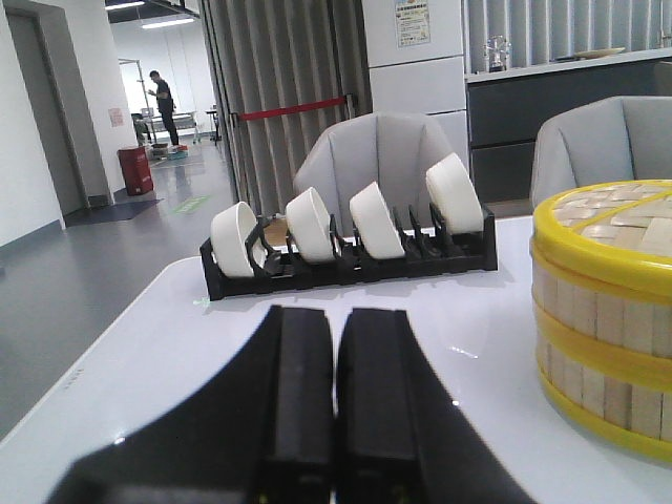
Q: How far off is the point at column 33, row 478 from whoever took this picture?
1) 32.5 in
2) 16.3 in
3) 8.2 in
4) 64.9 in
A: 2
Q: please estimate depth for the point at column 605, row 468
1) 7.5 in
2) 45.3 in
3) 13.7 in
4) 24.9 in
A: 3
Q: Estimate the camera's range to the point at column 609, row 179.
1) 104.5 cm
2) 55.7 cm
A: 1
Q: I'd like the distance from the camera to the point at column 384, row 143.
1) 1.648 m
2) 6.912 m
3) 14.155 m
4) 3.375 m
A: 1
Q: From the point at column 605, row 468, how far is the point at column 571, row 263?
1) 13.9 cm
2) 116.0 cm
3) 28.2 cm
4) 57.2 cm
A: 1
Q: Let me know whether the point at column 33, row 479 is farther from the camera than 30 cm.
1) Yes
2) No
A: 1
